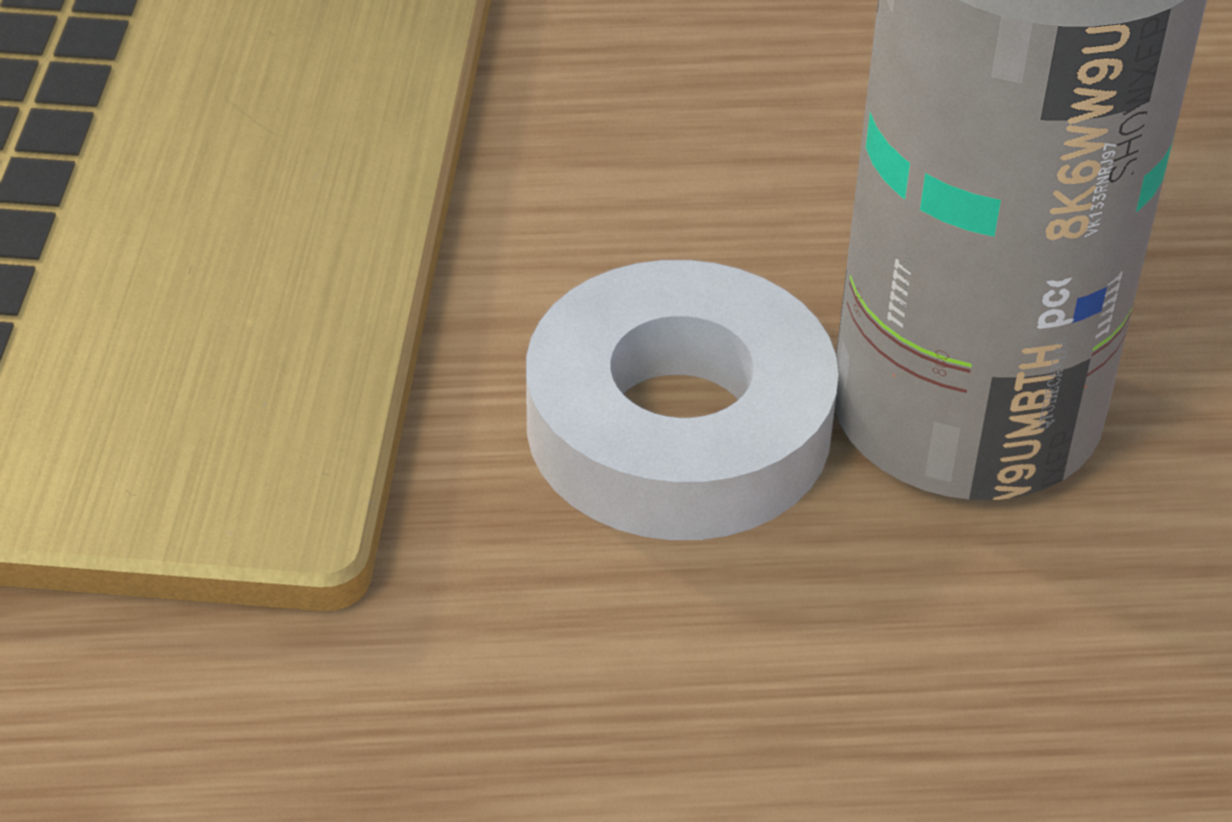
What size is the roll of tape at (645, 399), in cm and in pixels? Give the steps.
Real size ≈ 6.8 cm
Edge pixels: (526, 399), (834, 399)
Size in pixels = 834 - 526 = 308 px
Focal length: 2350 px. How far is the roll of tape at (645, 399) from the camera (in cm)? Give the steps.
Distance = focal length × real size / size in pixels = 2350 × 6.8 / 308 = 51.9 cm
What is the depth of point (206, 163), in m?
0.578
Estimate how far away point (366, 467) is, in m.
0.509
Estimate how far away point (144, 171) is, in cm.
57.5
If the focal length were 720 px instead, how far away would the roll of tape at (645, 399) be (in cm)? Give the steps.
Distance = focal length × real size / size in pixels = 720 × 6.8 / 308 = 15.9 cm
